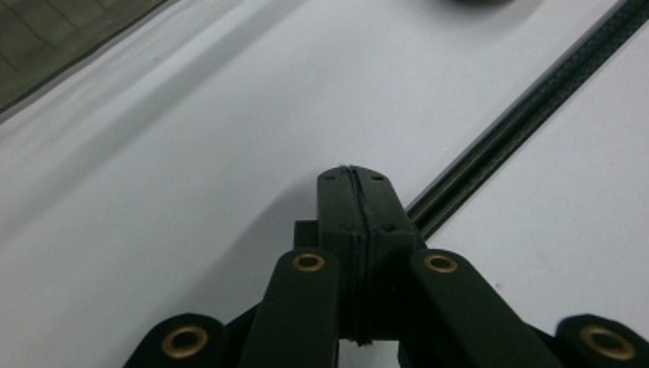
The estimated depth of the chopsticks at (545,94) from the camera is 14 cm.
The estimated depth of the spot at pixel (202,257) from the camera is 11 cm.
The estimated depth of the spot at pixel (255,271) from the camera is 11 cm.
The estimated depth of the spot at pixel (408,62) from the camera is 14 cm.
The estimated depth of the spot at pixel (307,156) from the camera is 12 cm.
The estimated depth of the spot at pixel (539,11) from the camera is 15 cm.
